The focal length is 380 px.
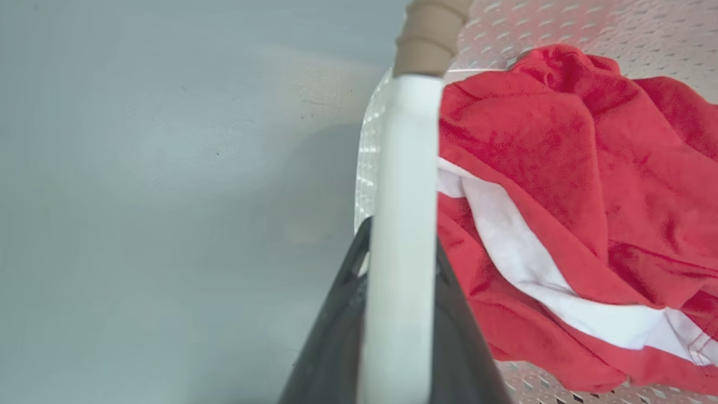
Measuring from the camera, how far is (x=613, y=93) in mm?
189

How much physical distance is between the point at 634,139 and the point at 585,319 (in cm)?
9.3

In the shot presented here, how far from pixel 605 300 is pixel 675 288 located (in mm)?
37

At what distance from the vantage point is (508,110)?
0.182 m

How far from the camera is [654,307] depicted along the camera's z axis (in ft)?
0.561

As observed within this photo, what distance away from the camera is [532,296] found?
0.579ft

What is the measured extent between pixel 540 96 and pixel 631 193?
0.066 metres

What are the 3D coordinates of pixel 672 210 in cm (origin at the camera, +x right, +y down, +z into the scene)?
(15.4, 0.5, 17.3)

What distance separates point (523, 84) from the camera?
186mm

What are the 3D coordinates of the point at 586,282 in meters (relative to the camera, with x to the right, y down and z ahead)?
(0.105, 0.037, 0.167)

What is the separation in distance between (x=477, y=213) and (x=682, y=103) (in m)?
0.134

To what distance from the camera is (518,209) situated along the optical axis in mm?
175

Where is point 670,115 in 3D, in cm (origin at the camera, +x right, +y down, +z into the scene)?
(17.3, -4.8, 19.2)

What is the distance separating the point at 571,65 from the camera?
0.192 meters

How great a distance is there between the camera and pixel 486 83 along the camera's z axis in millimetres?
188

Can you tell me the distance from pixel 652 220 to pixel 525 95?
89 mm

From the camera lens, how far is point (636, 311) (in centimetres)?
17.1

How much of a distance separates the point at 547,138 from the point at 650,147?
2.13 inches
